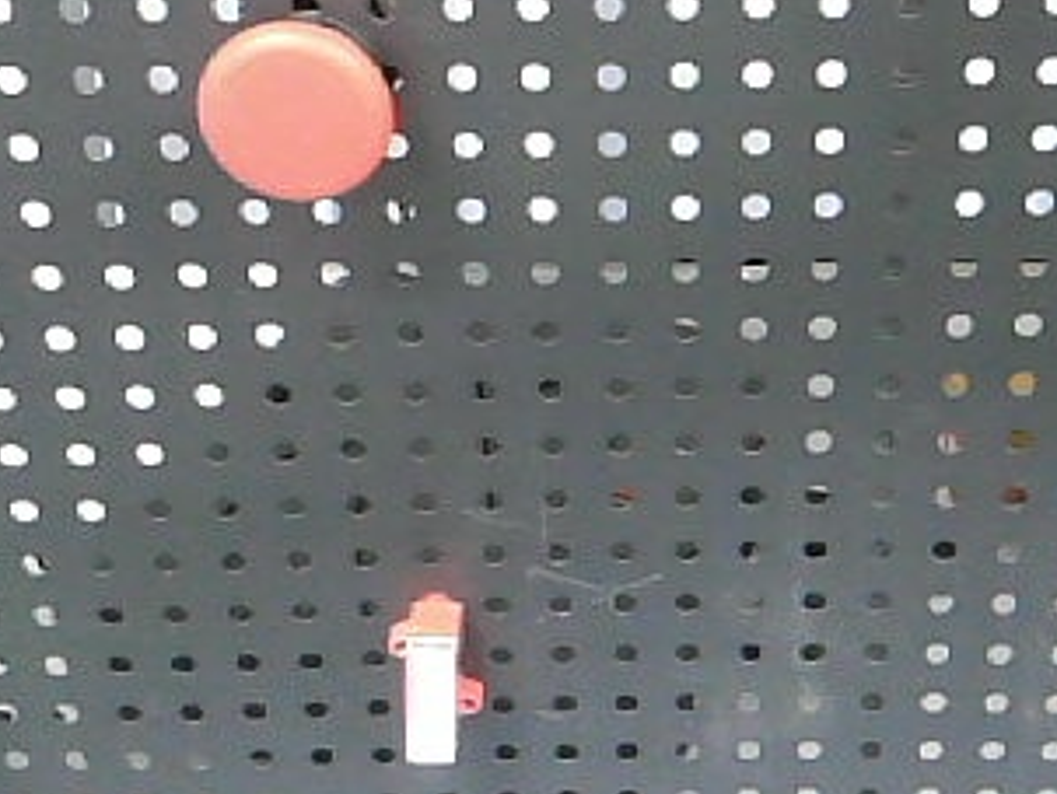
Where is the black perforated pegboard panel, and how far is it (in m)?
(572, 292), 0.392 m
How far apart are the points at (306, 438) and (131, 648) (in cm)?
8.1
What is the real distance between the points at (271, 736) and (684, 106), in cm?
20.5
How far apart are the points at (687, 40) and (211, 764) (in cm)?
23.5
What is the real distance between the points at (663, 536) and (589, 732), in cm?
6.5
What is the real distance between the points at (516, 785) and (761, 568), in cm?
9.4
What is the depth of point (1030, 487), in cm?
41.4
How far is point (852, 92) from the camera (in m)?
0.371
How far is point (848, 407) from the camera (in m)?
0.406
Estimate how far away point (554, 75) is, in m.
0.367
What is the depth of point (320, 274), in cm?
38.6
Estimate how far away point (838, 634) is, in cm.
43.5
